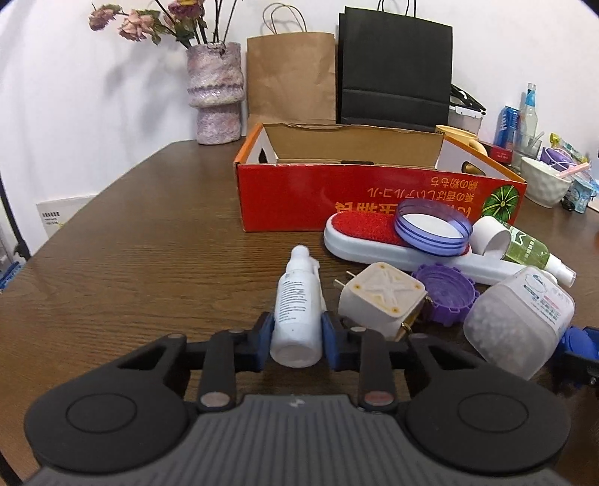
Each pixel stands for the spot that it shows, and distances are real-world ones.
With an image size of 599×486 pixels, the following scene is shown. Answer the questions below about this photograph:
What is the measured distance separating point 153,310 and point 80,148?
0.88 m

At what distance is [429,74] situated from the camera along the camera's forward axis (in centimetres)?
48.0

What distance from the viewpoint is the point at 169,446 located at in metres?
0.04

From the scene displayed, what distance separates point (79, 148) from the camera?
681 millimetres

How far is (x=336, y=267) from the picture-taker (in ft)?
0.76

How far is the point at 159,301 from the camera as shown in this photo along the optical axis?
19.7cm

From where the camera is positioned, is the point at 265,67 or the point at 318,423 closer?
the point at 318,423

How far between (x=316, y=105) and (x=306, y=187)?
0.42 m

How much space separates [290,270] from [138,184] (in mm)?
372

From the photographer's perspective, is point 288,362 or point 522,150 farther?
point 522,150

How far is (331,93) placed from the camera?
554mm

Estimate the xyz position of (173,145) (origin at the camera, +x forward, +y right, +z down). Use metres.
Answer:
(0.621, -0.315, -0.261)

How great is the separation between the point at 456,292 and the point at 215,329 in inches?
6.70

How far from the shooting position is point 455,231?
0.21 metres

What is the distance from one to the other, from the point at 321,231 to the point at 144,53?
737mm

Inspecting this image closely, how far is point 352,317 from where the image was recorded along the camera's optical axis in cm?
16.8

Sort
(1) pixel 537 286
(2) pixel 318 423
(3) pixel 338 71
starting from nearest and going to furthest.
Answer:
(2) pixel 318 423, (1) pixel 537 286, (3) pixel 338 71

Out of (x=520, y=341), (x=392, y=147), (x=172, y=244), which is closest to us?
(x=520, y=341)

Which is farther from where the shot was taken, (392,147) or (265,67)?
(265,67)

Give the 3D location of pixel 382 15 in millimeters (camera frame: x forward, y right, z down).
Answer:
(418, 178, -498)

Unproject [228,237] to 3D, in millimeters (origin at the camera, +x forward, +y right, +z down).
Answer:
(268, -69, -11)

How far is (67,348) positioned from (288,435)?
205 millimetres

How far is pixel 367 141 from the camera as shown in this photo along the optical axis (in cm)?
44.4
